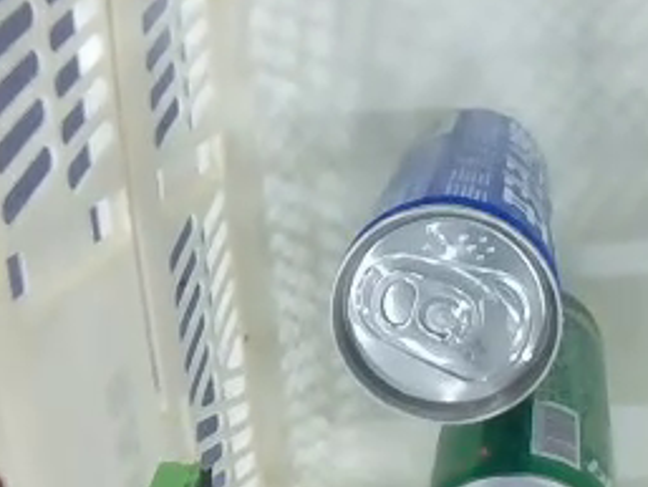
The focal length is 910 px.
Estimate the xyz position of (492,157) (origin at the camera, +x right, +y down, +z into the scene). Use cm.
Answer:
(4.5, -2.3, 23.9)

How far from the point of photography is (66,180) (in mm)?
216

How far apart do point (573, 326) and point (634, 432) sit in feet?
0.284

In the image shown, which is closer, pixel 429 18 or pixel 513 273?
pixel 513 273

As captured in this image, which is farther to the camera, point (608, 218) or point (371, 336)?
point (608, 218)

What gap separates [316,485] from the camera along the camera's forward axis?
0.370 metres

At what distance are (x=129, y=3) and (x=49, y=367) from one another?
10.3 cm

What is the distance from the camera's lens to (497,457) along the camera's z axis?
0.213m

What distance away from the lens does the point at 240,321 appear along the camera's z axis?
0.346 m

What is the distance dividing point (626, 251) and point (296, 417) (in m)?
0.145

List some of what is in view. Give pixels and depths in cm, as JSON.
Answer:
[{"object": "blue can", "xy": [452, 268], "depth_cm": 19.5}]

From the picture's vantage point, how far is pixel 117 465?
0.773 feet

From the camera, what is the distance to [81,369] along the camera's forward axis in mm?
219

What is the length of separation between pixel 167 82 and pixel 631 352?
0.192 metres

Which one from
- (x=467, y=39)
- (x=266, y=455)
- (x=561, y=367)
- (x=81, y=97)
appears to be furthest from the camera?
(x=266, y=455)

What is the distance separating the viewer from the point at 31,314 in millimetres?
197

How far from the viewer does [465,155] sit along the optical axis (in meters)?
0.240

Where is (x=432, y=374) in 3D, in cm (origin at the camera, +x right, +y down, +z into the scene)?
(2.4, 2.9, 20.2)
